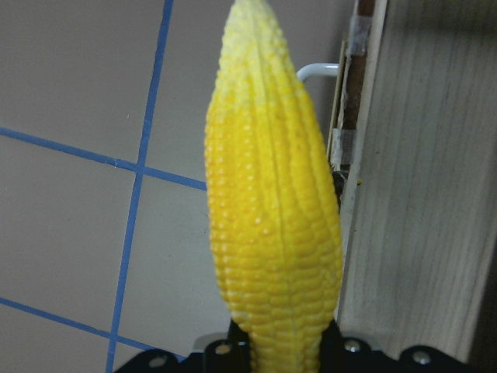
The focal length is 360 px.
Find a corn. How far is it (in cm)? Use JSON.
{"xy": [276, 246], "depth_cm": 11.7}
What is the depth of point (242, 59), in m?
0.118
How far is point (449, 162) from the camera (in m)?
0.266
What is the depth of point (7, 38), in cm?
43.5
